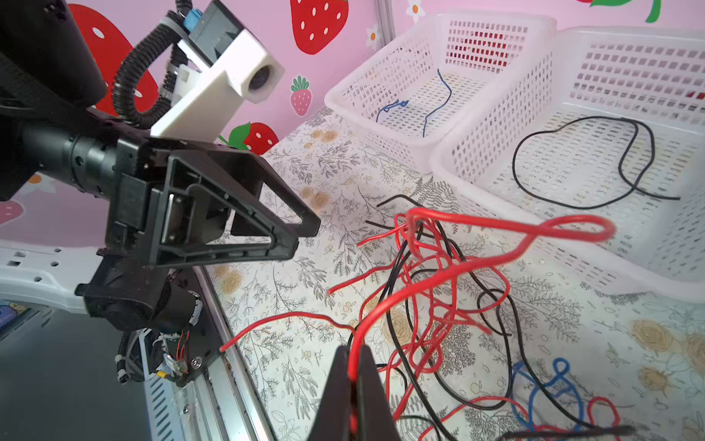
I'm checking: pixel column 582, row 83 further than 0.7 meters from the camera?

No.

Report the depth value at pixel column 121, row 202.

Approximately 0.142 meters.

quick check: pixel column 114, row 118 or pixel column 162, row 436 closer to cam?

Pixel column 114, row 118.

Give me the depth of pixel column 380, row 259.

Approximately 0.392 meters.

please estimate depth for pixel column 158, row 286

Approximately 0.342 meters.

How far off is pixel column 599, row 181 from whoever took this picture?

Approximately 0.351 meters.

